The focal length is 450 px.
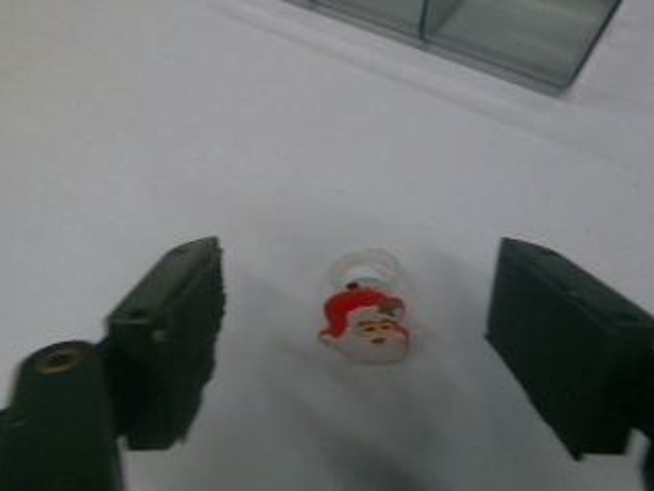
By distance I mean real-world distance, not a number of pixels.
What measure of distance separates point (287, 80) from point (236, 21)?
1.96 inches

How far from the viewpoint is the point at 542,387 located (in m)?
0.080

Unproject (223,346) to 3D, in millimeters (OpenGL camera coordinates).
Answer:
(-30, -29, -127)

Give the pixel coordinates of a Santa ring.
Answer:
(366, 314)

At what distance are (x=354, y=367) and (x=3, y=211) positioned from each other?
13.2 cm

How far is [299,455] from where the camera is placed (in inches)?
4.43

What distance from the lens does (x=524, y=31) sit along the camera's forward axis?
0.184m

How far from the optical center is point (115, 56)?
0.194 m

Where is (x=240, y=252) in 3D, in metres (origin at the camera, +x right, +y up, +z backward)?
(-0.028, -0.002, -0.143)

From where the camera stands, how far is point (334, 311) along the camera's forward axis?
11.6cm

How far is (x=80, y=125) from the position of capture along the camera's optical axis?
17.2cm

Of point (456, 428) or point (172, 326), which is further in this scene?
point (456, 428)

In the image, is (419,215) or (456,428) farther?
(419,215)

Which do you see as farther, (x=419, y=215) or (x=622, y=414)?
(x=419, y=215)

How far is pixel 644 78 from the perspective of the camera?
185mm

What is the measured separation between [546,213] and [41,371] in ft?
0.484

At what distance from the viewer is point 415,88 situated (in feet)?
0.597

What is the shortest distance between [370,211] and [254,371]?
64 mm
